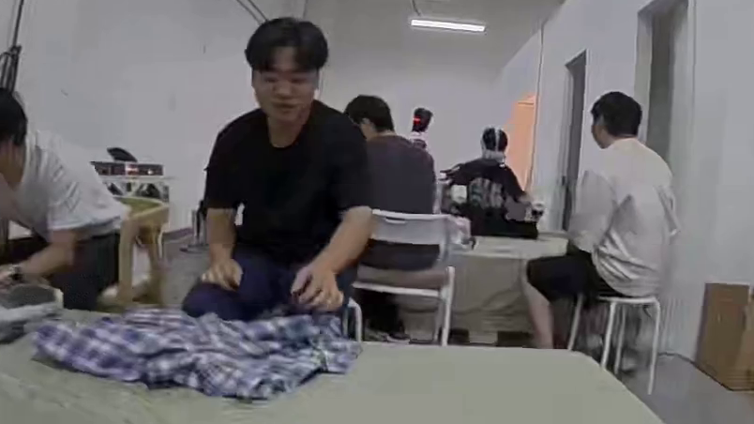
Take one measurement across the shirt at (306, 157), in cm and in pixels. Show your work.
Real span ≈ 41.3 cm
Edges: (241, 219), (348, 118)
Span in pixels = √((348 − 241)² + (219 − 118)²) = 147 px
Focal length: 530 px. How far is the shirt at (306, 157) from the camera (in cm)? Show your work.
Depth = focal length × real span / span in pixels = 530 × 41.3 / 147 = 148.9 cm
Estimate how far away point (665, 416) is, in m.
1.97
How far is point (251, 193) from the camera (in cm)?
141.9
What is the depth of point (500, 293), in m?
2.73
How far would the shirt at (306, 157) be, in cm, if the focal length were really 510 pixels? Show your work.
Depth = focal length × real span / span in pixels = 510 × 41.3 / 147 = 143.3 cm
